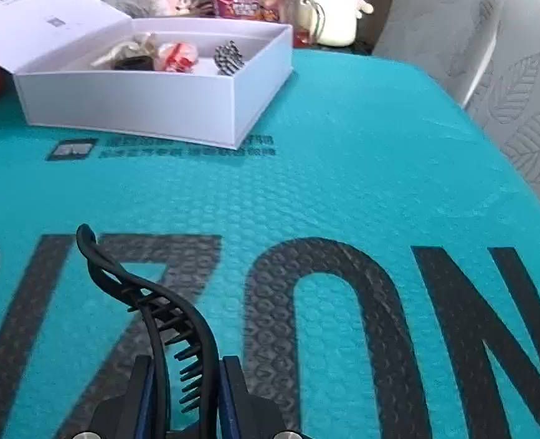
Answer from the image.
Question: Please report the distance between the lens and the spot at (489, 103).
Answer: 47.9cm

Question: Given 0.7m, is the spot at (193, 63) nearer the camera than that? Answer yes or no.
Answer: yes

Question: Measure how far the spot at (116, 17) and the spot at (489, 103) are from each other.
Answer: 52.6cm

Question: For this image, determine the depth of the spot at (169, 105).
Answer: 28.1cm

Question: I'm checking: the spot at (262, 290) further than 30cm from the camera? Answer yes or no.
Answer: no

